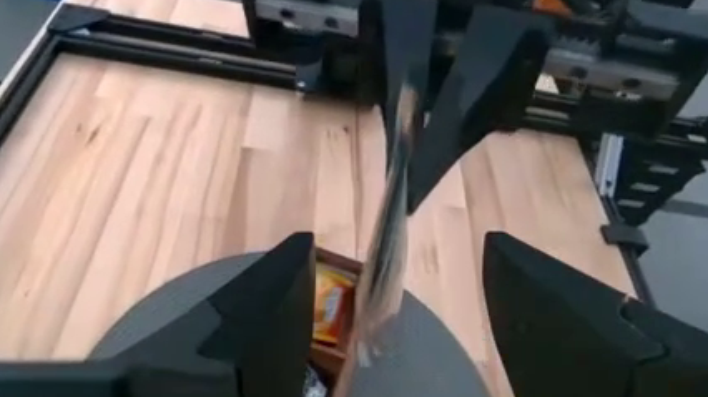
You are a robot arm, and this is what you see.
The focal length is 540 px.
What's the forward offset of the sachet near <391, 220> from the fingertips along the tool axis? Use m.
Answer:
about 0.050 metres
